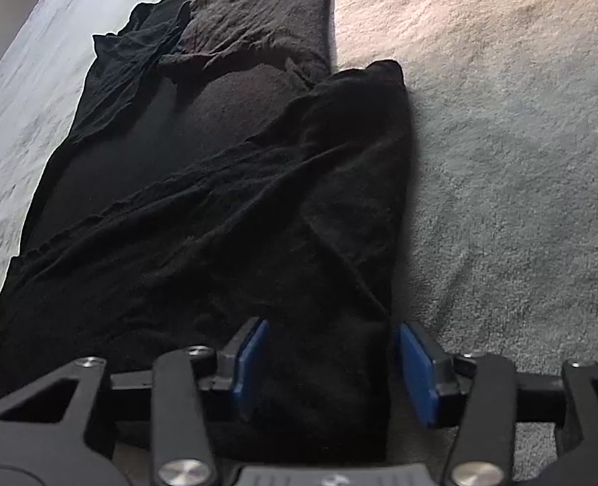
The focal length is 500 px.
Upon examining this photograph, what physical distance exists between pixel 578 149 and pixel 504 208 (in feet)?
0.110

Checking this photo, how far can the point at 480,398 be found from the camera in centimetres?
7.7

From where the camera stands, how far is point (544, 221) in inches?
5.74

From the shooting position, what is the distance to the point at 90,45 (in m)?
0.605

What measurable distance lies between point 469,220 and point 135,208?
19.9 centimetres

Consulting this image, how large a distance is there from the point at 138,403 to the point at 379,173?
0.125 m

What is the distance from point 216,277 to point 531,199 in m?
0.134

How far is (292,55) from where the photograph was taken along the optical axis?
258 mm

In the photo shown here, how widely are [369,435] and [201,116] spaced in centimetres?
22.3

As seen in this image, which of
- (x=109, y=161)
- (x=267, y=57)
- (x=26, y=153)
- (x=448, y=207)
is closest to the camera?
(x=448, y=207)

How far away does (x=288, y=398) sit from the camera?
0.536 ft

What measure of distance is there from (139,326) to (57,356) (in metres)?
0.090

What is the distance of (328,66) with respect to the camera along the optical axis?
0.240 metres

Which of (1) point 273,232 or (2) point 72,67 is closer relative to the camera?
(1) point 273,232

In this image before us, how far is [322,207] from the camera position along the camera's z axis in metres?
0.188

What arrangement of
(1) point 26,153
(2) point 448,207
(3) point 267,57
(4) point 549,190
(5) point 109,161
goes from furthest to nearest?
1. (1) point 26,153
2. (5) point 109,161
3. (3) point 267,57
4. (2) point 448,207
5. (4) point 549,190

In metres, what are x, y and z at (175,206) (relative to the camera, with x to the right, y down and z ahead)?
(-0.066, -0.019, 0.259)

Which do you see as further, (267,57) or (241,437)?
(267,57)

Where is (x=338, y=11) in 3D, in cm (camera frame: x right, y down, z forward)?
(2.2, -13.6, 27.2)

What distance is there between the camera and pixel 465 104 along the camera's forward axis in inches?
7.29

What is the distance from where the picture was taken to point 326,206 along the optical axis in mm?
187

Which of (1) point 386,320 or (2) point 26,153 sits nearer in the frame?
(1) point 386,320

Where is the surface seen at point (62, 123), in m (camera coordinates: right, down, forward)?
(-0.272, -0.131, 0.512)
